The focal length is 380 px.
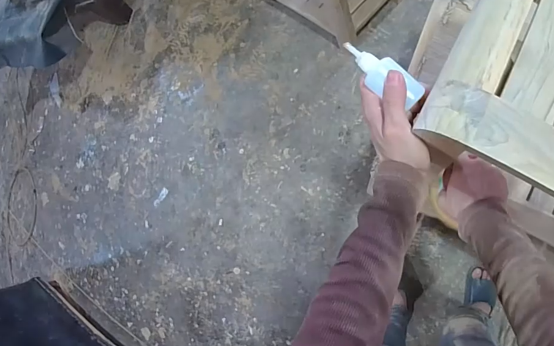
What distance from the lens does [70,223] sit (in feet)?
5.110

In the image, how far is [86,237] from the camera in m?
1.507

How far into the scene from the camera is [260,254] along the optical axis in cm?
125.5

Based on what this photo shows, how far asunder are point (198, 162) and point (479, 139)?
1177mm

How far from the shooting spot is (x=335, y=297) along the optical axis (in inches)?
10.76

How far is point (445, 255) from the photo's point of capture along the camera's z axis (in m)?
1.039

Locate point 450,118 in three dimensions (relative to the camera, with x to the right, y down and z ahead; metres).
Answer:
(0.122, -0.042, 0.248)

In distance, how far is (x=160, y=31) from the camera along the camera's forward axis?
4.790 feet

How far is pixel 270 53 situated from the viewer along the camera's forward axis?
4.306 ft

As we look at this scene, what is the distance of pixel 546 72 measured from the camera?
8.90 inches

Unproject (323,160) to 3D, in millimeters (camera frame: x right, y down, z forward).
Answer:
(150, -40, 1205)

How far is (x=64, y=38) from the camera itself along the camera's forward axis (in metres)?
1.283

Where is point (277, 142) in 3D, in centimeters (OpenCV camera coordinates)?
(-0.1, -10.2, 125.7)

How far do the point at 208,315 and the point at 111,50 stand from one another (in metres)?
1.213

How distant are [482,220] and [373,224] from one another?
166 mm
